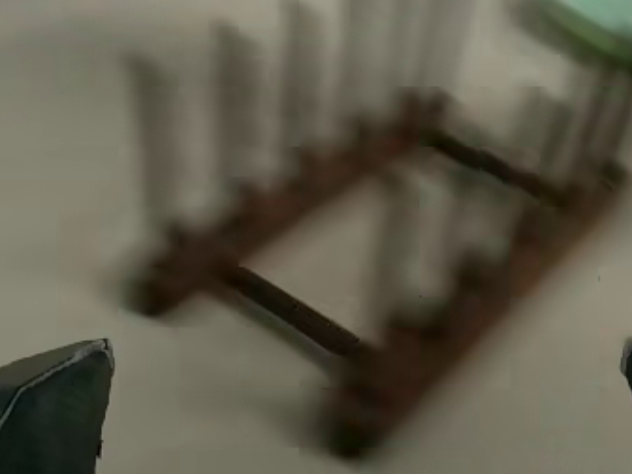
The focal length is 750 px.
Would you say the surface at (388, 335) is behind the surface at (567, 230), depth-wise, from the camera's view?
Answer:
No.
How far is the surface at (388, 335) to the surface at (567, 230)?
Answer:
4.4 inches.
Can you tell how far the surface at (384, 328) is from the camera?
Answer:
10.2 inches.
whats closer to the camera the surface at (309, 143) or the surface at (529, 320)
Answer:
The surface at (529, 320).
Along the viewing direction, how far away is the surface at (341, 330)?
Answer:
10.4 inches.
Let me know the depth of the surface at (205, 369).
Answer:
10.1 inches.
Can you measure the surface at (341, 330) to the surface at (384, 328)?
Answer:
0.6 inches.
